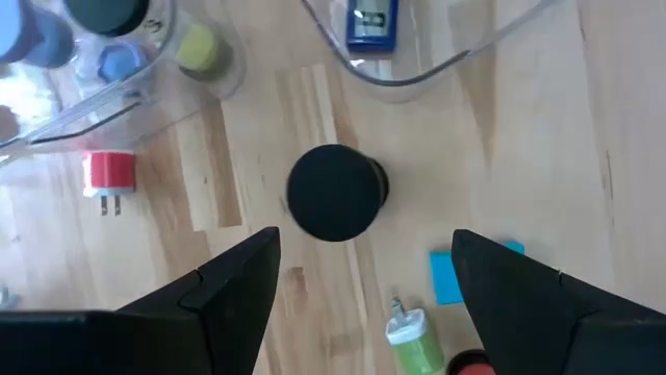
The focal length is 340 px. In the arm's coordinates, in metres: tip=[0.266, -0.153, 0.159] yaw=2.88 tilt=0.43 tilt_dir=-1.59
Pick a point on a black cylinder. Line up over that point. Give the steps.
Black cylinder: pixel (333, 193)
Going straight down, the gripper lands at: (371, 228)
Gap right in the picture ≈ -0.016 m
Gap up in the picture ≈ 0.022 m
Picture right, in the arm's axes = (cos(yaw), sin(yaw)) = (cos(2.88), sin(2.88)) = (-0.966, 0.259)
Picture up, in the arm's axes = (-sin(yaw), cos(yaw)) = (-0.259, -0.966)
Move = gap right × picture right + gap up × picture up = -0.016 × (-0.966, 0.259) + 0.022 × (-0.259, -0.966) = (0.010, -0.025) m
Goal = tip + move = (0.266, -0.153) + (0.010, -0.025) = (0.276, -0.178) m
Length of the move = √(0.010² + (-0.025)²) = 0.027 m
Already lined up (within 0.02 m)? 0.027 ≥ 0.02, so no
